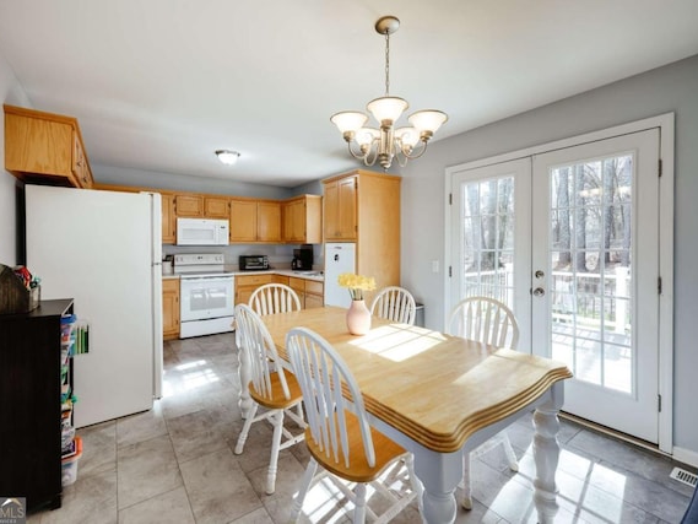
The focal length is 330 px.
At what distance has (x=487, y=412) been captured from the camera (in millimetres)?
1107

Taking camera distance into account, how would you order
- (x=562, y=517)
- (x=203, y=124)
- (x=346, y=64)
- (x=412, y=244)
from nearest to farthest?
(x=562, y=517), (x=346, y=64), (x=203, y=124), (x=412, y=244)

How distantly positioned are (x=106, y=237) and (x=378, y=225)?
2514mm

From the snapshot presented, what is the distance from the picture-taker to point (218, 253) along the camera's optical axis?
5.30m

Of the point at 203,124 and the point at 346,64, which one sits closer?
the point at 346,64

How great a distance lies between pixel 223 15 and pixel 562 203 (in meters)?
2.56

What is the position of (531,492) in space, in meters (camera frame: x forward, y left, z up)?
(1.76, -0.97, -1.23)

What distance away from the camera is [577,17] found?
64.0 inches

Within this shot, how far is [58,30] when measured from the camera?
1.65 m

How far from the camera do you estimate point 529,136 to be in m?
2.72

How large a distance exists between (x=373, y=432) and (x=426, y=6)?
6.44 ft

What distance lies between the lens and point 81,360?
7.62 ft

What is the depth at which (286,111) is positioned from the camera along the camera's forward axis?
2684 millimetres

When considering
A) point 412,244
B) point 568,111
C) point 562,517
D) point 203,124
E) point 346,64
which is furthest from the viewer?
point 412,244

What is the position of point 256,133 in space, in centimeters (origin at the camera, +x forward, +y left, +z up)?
(318, 91, 127)

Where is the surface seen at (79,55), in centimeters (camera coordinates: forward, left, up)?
(187, 159, 122)

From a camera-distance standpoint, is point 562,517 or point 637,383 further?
point 637,383

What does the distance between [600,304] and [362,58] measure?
7.71ft

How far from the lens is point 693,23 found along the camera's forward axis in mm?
1694

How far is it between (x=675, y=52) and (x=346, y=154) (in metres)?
2.78

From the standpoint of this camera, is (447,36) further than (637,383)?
No

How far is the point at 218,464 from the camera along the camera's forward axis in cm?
194

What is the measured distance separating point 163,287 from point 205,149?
196cm
